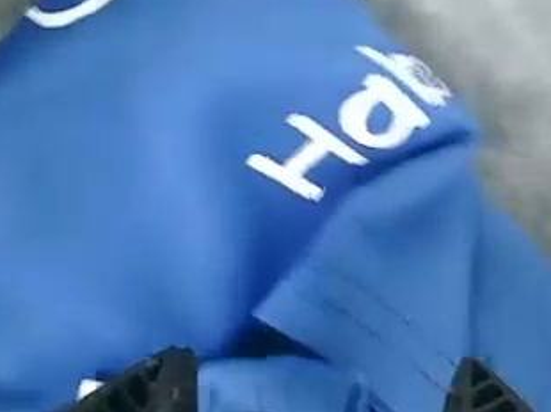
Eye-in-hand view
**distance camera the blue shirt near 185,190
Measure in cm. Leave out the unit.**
18.0

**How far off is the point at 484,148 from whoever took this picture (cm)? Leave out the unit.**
20.9

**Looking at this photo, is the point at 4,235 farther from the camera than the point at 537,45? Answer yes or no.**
no

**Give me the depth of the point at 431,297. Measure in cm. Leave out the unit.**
19.0

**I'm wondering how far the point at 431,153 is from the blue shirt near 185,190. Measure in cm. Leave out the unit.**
5.7

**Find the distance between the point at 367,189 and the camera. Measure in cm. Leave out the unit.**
18.6

